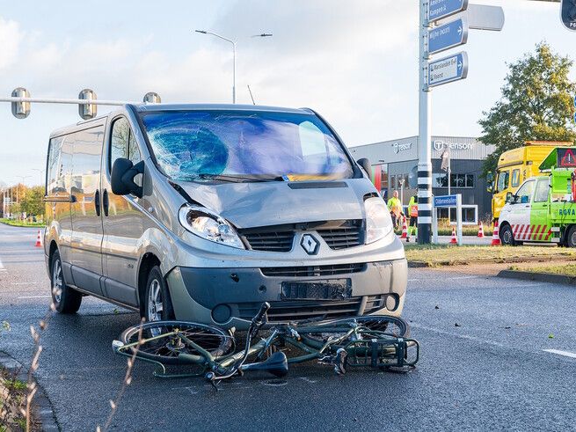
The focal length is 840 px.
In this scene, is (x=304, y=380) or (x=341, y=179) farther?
(x=341, y=179)

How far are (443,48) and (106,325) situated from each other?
46.1 ft

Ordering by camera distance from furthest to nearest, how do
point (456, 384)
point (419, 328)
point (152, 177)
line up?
point (419, 328) > point (152, 177) > point (456, 384)

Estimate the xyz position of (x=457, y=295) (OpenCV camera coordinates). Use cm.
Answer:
(221, 103, 1093)

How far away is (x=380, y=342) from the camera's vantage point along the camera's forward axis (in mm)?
5764

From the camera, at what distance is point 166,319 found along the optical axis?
20.0 ft

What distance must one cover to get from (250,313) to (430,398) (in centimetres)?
142

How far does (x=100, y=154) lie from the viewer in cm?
785

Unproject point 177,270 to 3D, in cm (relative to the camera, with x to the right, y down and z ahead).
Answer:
(-78, 38, 589)

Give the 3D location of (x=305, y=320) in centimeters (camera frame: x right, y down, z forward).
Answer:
(12, 74, 592)

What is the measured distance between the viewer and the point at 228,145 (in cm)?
677

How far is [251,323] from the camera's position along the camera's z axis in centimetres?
573

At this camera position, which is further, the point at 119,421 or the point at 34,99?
the point at 34,99

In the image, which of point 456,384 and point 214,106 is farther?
point 214,106

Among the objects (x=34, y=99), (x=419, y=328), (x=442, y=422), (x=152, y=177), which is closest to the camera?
(x=442, y=422)

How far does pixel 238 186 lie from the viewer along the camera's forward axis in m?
6.15

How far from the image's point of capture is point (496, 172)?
32835mm

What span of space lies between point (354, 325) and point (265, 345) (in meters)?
0.68

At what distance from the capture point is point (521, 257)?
16881mm

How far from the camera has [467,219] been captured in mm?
67936

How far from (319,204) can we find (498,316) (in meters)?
3.56

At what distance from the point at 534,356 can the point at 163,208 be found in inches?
119

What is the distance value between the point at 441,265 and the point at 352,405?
1126 centimetres
